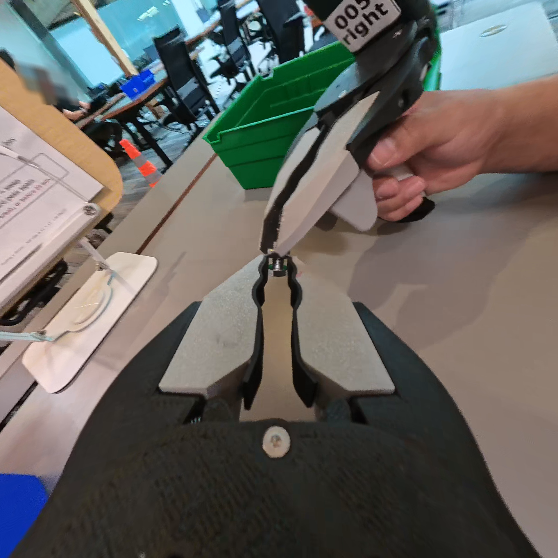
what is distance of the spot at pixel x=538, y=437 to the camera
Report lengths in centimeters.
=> Roughly 13.3 centimeters
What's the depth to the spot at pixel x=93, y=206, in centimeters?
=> Roughly 27.7 centimeters
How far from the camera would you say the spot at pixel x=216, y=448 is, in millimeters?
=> Roughly 49 millimeters
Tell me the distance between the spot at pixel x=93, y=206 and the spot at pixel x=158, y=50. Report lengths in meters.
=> Roughly 2.782 meters
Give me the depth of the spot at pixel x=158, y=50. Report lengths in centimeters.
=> Roughly 207.9 centimeters
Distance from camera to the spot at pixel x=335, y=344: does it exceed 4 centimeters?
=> Yes
